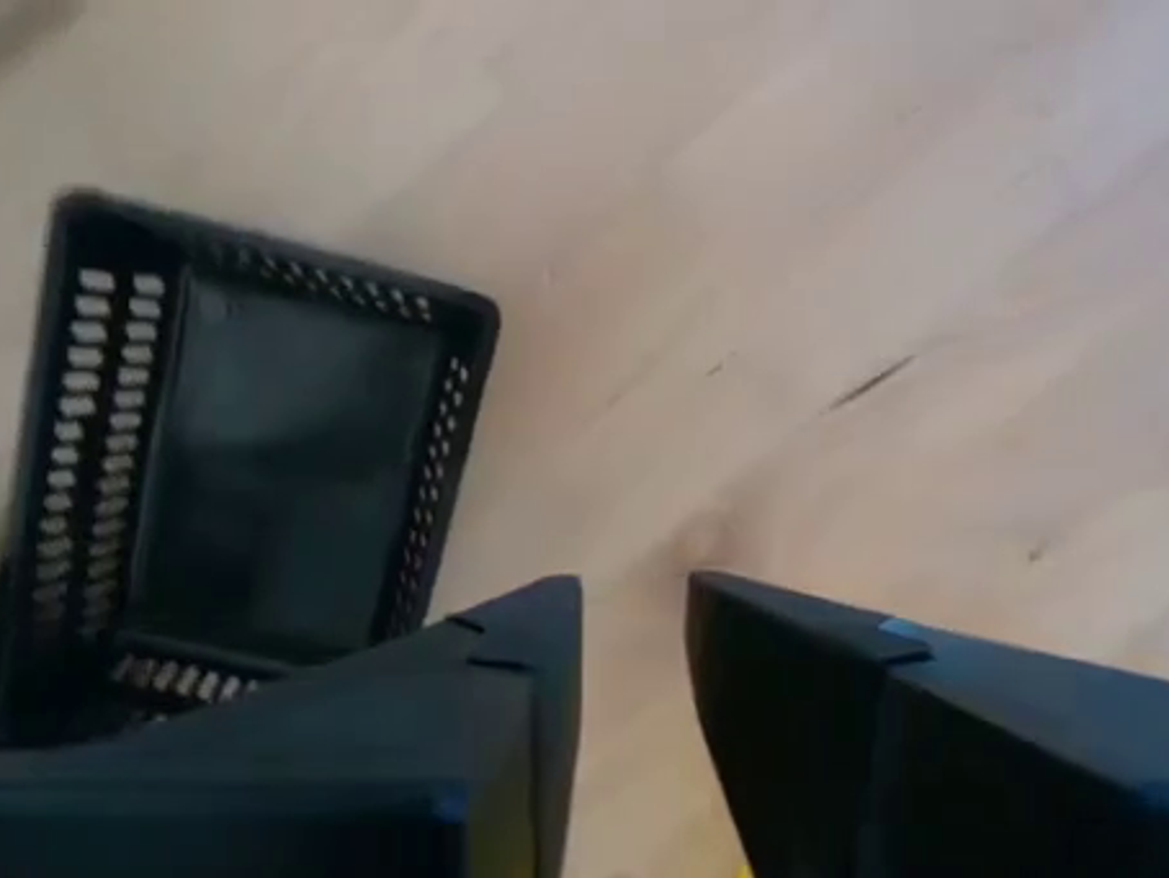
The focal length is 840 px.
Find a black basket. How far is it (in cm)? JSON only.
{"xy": [263, 369], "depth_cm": 26.5}
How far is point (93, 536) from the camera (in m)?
0.253
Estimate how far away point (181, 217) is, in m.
0.204
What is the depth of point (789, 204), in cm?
26.9
